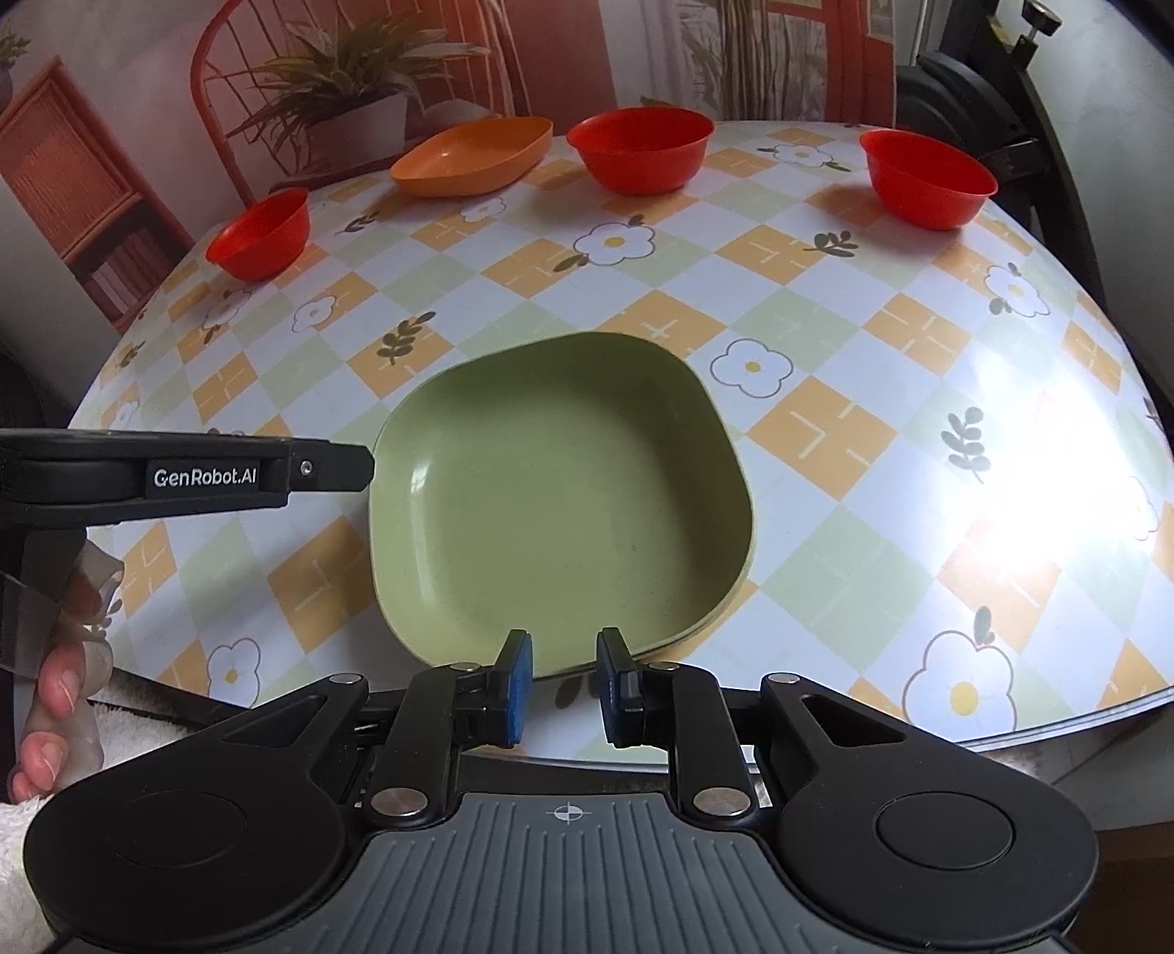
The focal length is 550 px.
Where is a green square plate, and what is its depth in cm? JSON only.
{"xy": [558, 500], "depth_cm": 22.7}
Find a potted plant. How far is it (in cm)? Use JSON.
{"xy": [345, 96], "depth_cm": 51.5}
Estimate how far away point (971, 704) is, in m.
0.169
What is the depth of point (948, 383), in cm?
24.7
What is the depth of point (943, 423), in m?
0.236
